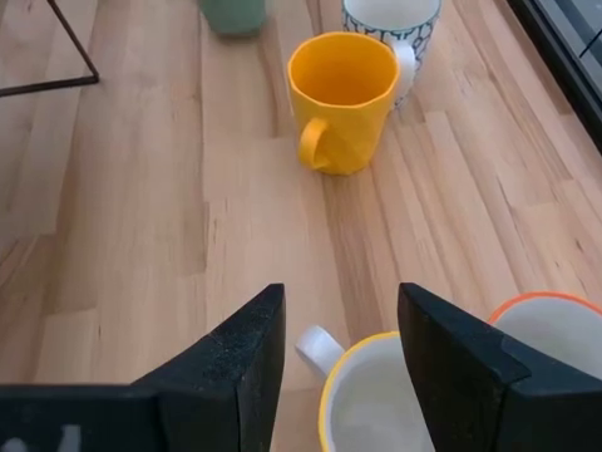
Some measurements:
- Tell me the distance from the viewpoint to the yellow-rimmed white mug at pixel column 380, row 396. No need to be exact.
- 0.24 m
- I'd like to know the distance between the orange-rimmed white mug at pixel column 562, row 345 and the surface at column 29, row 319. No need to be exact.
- 0.39 m
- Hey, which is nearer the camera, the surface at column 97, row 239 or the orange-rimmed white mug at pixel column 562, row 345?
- The orange-rimmed white mug at pixel column 562, row 345
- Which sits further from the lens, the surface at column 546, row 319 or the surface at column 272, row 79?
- The surface at column 272, row 79
